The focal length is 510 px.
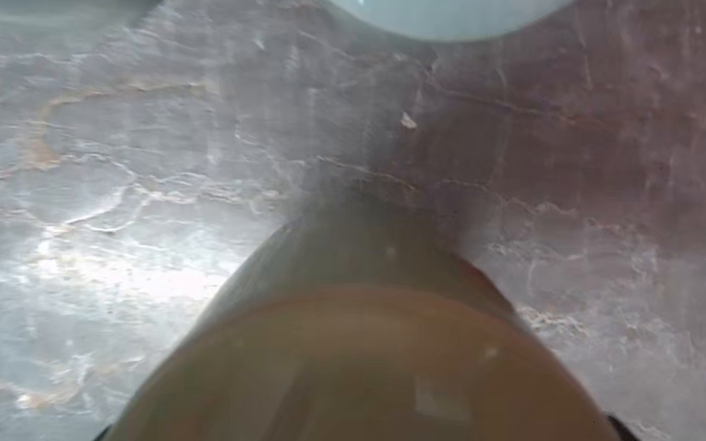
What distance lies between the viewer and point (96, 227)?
0.641ft

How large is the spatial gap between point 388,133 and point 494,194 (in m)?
0.046

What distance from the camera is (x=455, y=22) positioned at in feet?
0.315

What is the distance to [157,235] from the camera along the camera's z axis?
0.643 feet

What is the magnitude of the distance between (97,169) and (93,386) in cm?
8.2

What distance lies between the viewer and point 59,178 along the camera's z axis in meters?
0.192

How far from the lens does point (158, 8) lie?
0.584ft

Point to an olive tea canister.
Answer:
(361, 424)

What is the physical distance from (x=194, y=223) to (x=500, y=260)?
11.9cm

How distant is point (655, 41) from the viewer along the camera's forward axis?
179 mm

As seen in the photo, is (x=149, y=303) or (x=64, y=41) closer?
(x=64, y=41)

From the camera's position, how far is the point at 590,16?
178 mm

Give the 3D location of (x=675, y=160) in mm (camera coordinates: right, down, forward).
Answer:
(121, -22, 189)

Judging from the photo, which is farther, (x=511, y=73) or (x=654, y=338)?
(x=654, y=338)

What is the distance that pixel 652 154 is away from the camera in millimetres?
189

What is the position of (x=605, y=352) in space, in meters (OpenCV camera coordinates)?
(0.099, 0.047, 0.206)

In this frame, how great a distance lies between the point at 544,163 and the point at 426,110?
49mm
